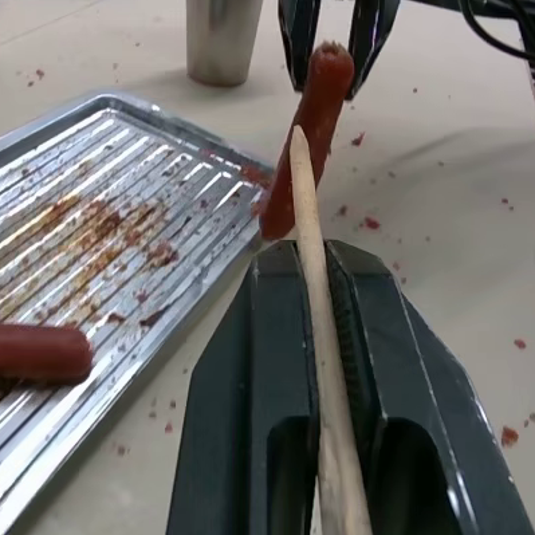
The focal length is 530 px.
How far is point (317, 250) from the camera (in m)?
0.093
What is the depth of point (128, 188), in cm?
27.3
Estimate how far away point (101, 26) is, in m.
0.457
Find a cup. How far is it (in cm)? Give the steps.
Pixel: (223, 15)
Edge pixels: (187, 16), (259, 16)
Span in pixels = 259 - 187 = 72 px
True span ≈ 5.2 cm
Distance = focal length · true span / span in pixels = 530 · 5.2 / 72 = 38.3 cm
